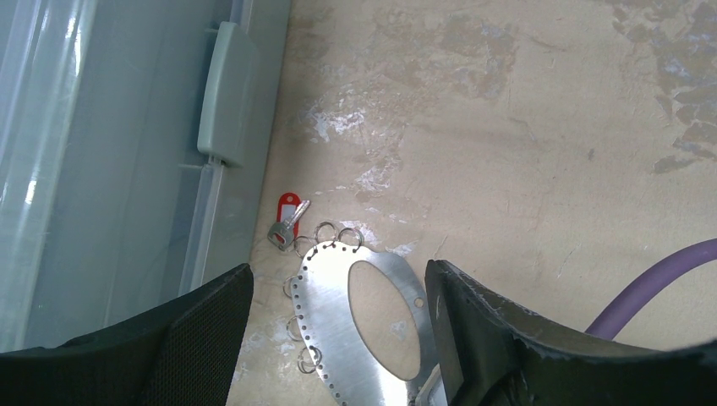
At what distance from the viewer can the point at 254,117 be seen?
301 mm

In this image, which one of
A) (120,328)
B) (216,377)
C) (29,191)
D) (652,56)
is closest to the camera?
(120,328)

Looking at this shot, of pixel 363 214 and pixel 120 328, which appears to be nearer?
pixel 120 328

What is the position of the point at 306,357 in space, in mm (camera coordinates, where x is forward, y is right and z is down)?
(336, -53, 140)

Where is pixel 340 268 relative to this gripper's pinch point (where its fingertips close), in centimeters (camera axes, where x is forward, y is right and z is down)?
(19.0, -1.4, 3.4)

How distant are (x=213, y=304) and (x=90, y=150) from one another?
121 millimetres

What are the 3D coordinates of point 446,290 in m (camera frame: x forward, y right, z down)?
(0.127, 0.029, 0.029)

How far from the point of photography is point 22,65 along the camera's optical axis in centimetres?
15.8

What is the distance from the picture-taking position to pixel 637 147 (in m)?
0.32

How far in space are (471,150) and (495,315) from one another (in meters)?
0.27

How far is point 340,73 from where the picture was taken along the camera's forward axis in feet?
1.20

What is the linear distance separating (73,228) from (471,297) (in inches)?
7.01

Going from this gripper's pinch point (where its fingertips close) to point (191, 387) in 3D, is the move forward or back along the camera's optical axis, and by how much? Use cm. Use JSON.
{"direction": "back", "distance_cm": 5.7}

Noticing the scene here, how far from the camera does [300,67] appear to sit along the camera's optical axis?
0.37m

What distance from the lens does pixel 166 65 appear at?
0.20m

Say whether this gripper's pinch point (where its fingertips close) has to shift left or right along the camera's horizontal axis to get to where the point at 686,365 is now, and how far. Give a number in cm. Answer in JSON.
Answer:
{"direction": "right", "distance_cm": 4.3}

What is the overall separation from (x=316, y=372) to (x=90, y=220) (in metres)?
0.23

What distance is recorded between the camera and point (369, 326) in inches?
13.07

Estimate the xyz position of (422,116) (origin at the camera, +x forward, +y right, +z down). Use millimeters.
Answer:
(348, 56, -86)

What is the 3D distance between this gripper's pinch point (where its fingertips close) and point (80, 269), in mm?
132

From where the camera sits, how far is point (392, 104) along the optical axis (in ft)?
1.16

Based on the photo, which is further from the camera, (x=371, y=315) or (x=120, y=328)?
(x=371, y=315)

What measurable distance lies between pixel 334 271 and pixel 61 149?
226 mm

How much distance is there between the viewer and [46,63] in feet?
0.52

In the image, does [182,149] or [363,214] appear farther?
[363,214]

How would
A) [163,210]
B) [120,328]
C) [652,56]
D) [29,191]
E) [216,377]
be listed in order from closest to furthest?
[120,328] < [216,377] < [29,191] < [163,210] < [652,56]
